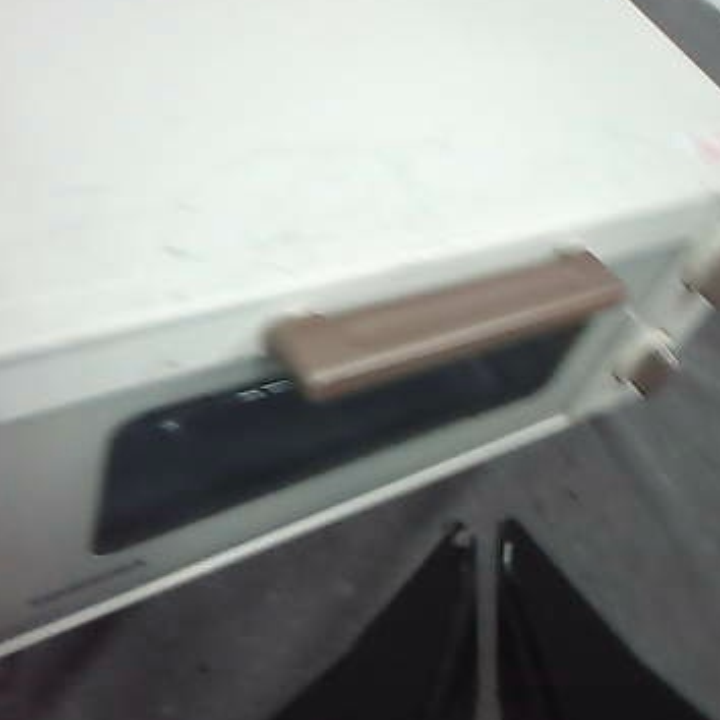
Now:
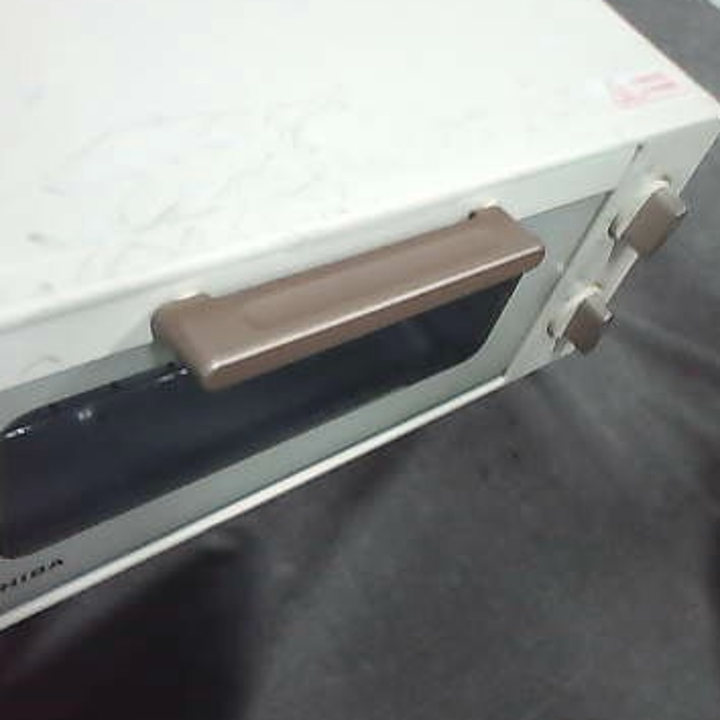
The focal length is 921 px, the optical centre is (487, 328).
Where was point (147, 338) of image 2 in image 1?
[255, 350]
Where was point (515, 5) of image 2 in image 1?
[605, 58]
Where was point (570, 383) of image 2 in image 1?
[630, 428]
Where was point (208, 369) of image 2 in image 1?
[311, 380]
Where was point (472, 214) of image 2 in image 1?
[559, 252]
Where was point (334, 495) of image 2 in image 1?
[396, 519]
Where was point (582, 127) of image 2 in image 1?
[666, 177]
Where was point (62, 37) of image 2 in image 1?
[193, 68]
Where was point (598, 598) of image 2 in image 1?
[649, 644]
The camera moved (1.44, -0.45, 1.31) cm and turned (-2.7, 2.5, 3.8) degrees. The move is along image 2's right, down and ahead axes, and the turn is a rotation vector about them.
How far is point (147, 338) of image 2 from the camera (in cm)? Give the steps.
In image 1: (255, 350)
Lens distortion: small
Corrected for the turn = (255, 350) rotated by (2.7, -2.5, -3.8) degrees = (212, 323)
Parallax in x = 212 - 147 = 65 px
Pixels from centre = 212 - 487 = -275 px
Depth = (focal length × move right - pixels from centre × move ahead) / parallax = (921 × 1.44 - (-275) × 1.31) / 65 = (1326.24 - (-360.25)) / 65 = 1686.49 / 65 = 25.9 cm
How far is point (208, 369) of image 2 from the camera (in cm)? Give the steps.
In image 1: (311, 380)
Lens distortion: small
Corrected for the turn = (311, 380) rotated by (2.7, -2.5, -3.8) degrees = (272, 350)
Parallax in x = 272 - 208 = 64 px
Pixels from centre = 272 - 487 = -215 px
Depth = (focal length × move right - pixels from centre × move ahead) / parallax = (921 × 1.44 - (-215) × 1.31) / 64 = (1326.24 - (-281.65)) / 64 = 1607.89 / 64 = 25.1 cm
